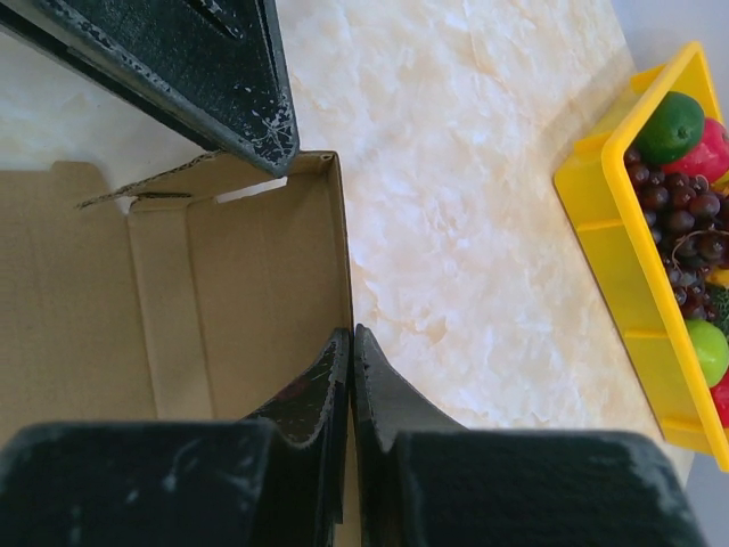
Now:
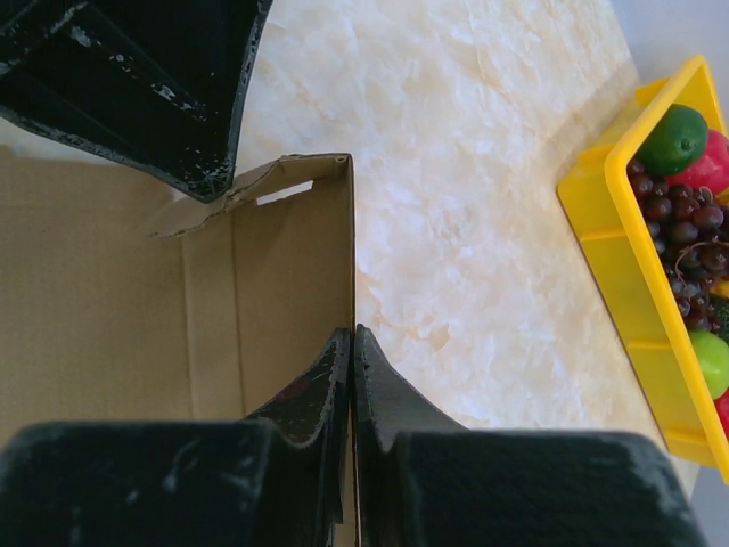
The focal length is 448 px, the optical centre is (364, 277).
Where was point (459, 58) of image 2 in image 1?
[454, 46]
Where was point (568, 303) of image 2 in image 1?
[565, 294]
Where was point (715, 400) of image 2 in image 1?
[711, 388]
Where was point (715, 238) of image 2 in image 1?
[712, 227]
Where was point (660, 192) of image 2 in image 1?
[656, 180]
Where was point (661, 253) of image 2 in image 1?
[657, 242]
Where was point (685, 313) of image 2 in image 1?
[681, 302]
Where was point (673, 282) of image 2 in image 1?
[670, 271]
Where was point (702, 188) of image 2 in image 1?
[698, 176]
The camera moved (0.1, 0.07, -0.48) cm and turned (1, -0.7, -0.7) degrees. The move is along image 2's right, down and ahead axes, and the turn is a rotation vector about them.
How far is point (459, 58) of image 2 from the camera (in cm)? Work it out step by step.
Same point in image 1: (454, 46)
Lens distortion: small
Without the rotation = (454, 46) rotated by (-1, 0.7, 0.7) degrees = (462, 56)
Disparity in x = 462 - 459 = 3 px, too small to triangulate
Depth ≈ 32.6 cm
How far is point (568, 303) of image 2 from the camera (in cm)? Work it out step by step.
Same point in image 1: (565, 294)
Lens distortion: small
Without the rotation = (565, 294) rotated by (-1, 0.7, 0.7) degrees = (572, 304)
Disparity in x = 572 - 568 = 4 px, too small to triangulate
Depth ≈ 39.0 cm
